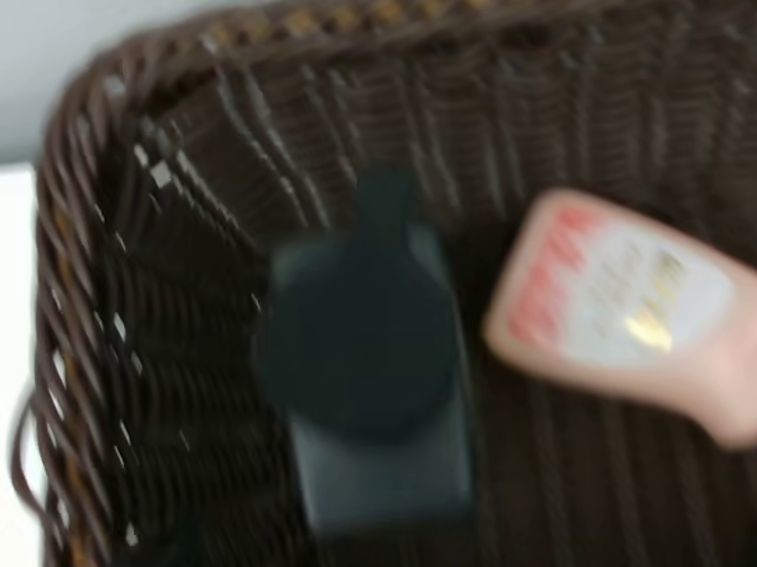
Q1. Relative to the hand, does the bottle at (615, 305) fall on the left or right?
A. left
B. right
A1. B

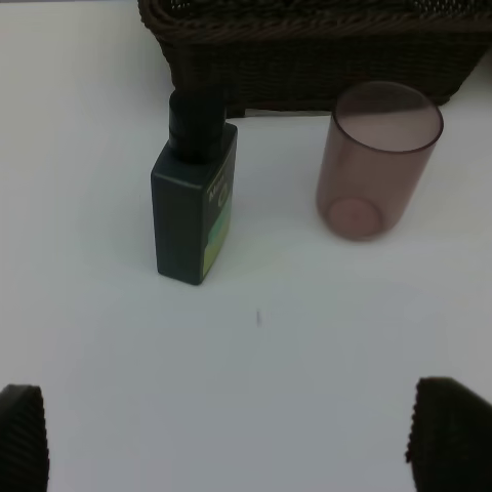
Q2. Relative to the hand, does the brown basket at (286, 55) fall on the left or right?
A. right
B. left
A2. A

